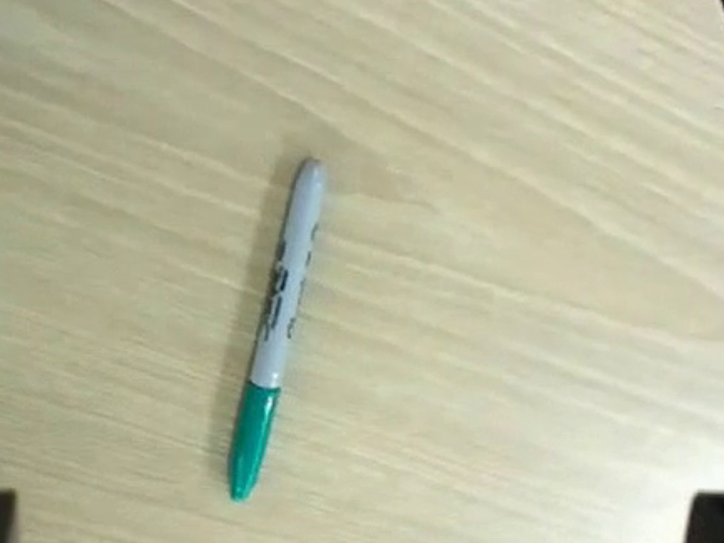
From this vantage point, how far off is pixel (535,146)?

47.4cm

how far away is the table at pixel (540,142) from the camera in this shot

47.4cm

From the camera, how far is pixel (275,106)?

43.6cm

